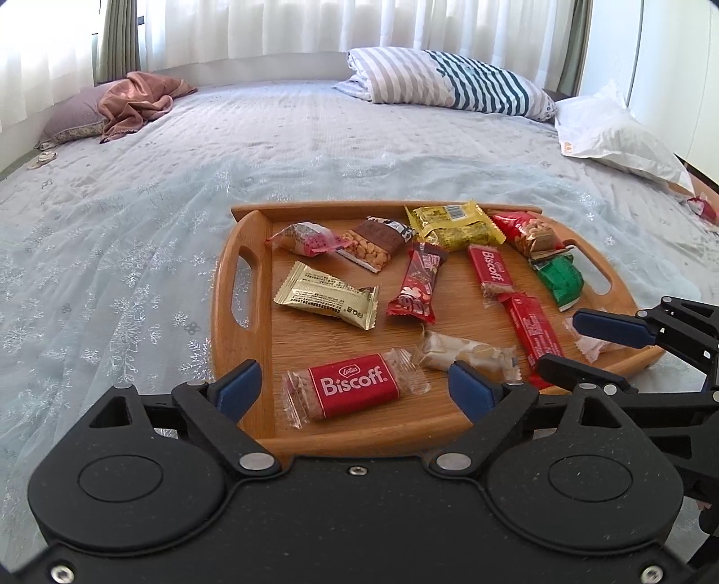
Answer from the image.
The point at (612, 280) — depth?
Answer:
About 267 mm
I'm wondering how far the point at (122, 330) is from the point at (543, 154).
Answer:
About 950 mm
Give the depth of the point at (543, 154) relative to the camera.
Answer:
About 755 mm
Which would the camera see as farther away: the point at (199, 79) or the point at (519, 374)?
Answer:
The point at (199, 79)
